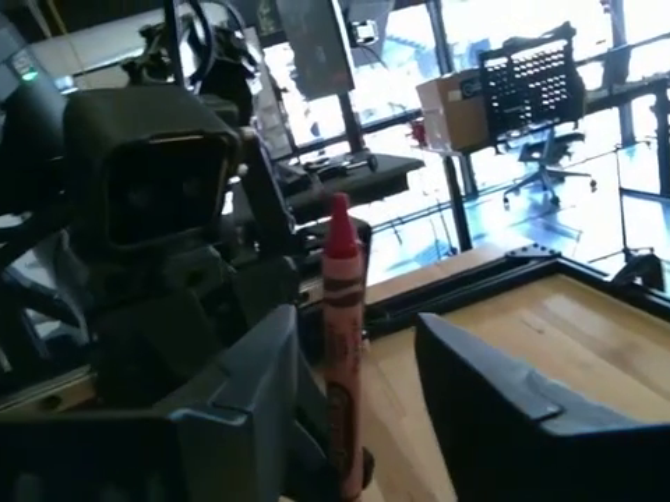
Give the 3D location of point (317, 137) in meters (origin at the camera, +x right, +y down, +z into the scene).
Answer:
(-0.130, -0.828, 3.288)

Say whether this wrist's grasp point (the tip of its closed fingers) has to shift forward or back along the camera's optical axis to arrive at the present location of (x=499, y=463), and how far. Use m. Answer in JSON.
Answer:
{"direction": "back", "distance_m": 0.040}

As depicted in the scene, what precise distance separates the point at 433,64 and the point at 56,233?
3.64 m

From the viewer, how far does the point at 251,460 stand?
6.1 centimetres

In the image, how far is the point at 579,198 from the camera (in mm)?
3350

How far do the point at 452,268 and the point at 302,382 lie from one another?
0.66 m

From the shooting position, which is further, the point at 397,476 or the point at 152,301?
the point at 397,476

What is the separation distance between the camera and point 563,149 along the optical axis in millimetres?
3334

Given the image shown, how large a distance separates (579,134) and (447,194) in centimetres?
117.3

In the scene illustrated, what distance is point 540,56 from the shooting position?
7.092 ft

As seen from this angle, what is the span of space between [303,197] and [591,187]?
121.89 inches

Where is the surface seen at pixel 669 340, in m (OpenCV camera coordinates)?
(0.350, 0.094, 0.477)

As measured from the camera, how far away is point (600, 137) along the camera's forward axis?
3275 mm

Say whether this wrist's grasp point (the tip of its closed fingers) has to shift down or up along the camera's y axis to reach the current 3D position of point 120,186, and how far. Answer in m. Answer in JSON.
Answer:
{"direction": "up", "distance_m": 0.039}

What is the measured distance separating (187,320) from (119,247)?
42 millimetres

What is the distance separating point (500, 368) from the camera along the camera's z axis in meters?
0.08

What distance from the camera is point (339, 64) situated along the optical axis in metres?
1.03

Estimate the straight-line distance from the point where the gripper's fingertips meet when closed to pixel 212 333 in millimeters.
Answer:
57

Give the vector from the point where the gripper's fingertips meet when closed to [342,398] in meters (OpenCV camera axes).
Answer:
(-0.007, 0.015, -0.006)

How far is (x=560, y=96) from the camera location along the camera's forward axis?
223.1 cm

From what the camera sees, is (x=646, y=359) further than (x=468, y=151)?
No

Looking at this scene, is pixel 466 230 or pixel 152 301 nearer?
pixel 152 301

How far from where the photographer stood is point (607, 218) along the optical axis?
2882 millimetres

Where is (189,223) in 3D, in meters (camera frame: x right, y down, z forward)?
(-0.056, -0.011, 0.172)

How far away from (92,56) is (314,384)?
349.6cm

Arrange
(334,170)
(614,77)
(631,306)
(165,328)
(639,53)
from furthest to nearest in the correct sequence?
(639,53)
(614,77)
(334,170)
(631,306)
(165,328)

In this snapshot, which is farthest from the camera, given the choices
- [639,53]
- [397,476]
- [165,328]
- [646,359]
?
[639,53]
